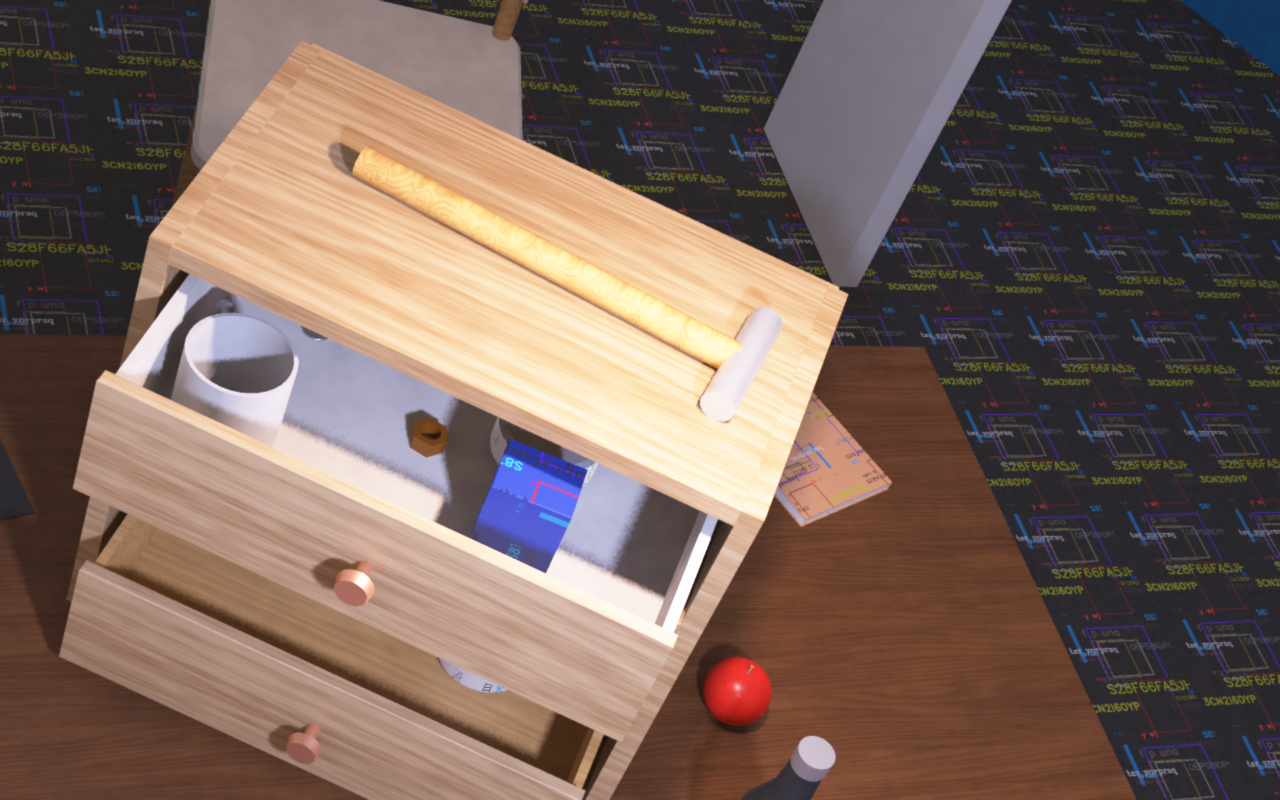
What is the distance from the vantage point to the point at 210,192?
1650 millimetres

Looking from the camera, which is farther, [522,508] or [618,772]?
[618,772]

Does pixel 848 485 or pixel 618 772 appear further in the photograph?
pixel 848 485

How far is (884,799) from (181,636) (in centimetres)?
65.1

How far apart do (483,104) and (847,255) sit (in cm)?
88.6

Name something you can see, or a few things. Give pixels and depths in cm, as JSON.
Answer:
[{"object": "hammer", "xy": [589, 282], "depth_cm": 168.3}, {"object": "mug", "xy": [240, 368], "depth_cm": 168.9}]

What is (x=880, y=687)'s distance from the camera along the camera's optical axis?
211.1 centimetres

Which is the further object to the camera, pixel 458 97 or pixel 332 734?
pixel 458 97

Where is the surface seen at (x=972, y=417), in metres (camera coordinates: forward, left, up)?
(3.736, -0.546, -0.029)

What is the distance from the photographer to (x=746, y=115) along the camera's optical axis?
410.0cm

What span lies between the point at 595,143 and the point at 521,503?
2.34m

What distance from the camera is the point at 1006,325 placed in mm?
3928

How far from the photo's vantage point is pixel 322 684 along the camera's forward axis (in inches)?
69.02

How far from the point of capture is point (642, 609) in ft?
5.55

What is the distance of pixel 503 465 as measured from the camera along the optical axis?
1.63m

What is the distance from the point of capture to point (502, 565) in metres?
1.52

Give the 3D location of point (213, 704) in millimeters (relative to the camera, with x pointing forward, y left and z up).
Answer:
(1810, 339, -242)

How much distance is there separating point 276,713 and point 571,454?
0.32m
